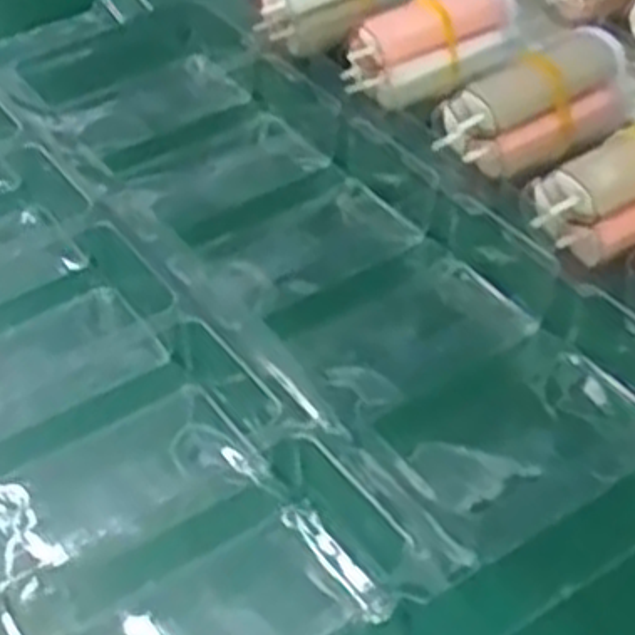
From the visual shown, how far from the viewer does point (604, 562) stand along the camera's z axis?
11.58 inches

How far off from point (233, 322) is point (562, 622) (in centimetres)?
12.8

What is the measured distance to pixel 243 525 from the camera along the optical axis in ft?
0.97

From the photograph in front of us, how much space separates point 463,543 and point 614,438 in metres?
0.06

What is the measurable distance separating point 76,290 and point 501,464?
138 millimetres

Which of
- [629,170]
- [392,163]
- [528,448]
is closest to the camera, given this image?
[528,448]

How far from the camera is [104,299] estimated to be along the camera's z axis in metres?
0.36

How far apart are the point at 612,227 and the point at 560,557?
0.11 m

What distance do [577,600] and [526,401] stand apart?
64 millimetres

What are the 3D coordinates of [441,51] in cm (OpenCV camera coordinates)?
(4.5, -9.8, 42.5)

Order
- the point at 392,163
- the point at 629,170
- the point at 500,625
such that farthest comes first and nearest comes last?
the point at 392,163
the point at 629,170
the point at 500,625

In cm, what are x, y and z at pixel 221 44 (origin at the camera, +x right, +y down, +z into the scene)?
(-3.8, -11.0, 45.9)

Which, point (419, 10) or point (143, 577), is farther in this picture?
point (419, 10)

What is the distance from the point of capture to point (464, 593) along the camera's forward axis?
28.4cm

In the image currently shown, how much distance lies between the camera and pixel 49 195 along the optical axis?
15.31 inches

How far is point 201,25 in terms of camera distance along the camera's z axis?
1.502ft

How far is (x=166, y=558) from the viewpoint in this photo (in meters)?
0.29

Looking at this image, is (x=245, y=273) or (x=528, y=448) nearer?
(x=528, y=448)

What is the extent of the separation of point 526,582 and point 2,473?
0.448 ft

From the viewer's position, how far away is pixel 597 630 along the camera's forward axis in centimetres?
28.1

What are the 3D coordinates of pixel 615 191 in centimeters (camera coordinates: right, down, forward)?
(9.0, -3.8, 35.9)

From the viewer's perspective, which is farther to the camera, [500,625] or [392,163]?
[392,163]

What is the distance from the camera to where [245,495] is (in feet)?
0.99
